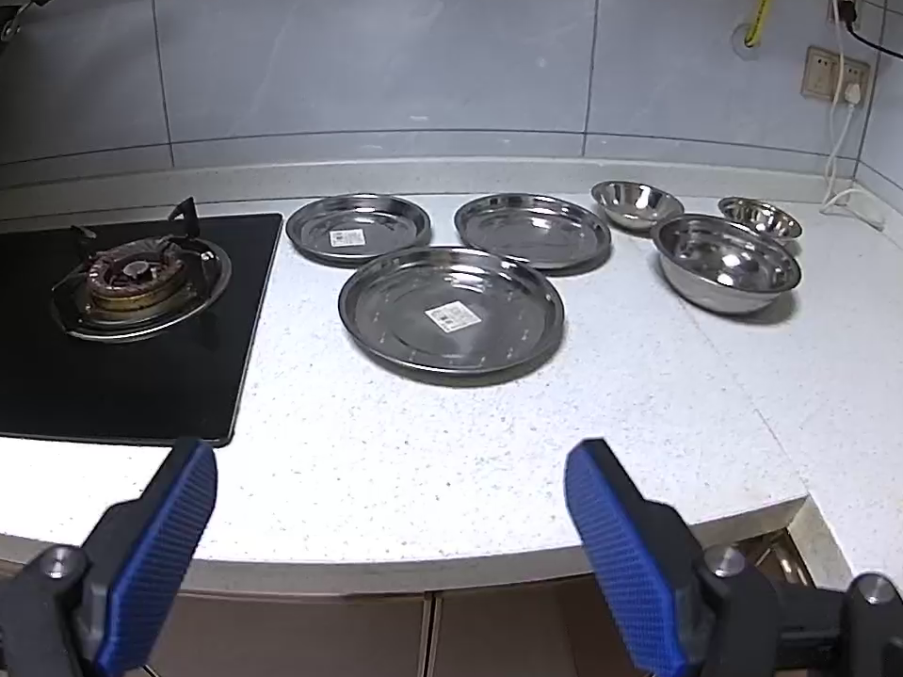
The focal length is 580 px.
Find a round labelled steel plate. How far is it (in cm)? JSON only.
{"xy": [448, 312], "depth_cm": 53.3}
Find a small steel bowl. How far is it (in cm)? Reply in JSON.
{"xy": [720, 265], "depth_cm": 58.0}
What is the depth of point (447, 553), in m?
0.318
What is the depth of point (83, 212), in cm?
74.4
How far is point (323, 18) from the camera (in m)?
0.652
